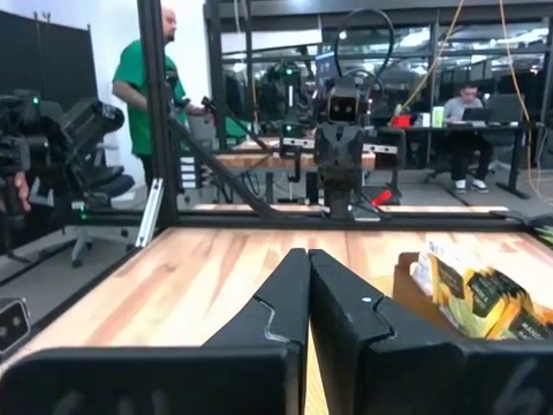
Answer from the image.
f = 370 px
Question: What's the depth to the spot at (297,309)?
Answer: 7.0 centimeters

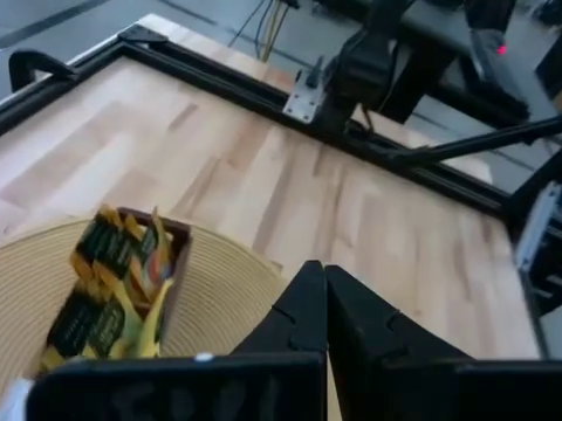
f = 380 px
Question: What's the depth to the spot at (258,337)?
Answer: 6.5 centimeters

